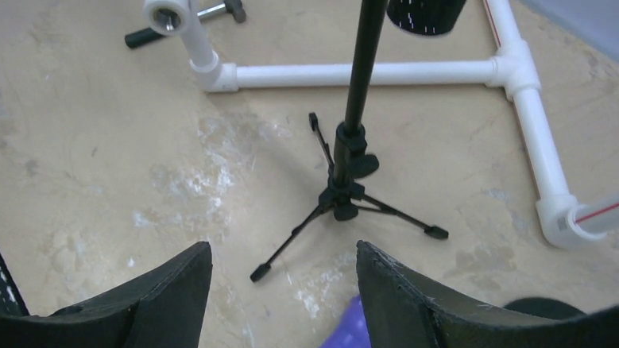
camera-to-black pole near x=377, y=11 distance:
14.0 centimeters.
camera-to-tripod near x=353, y=164 distance:
22.3 centimeters.
camera-to-hammer distance:
46.6 centimeters.
the tripod near x=353, y=164 left or right of hand:
Right.
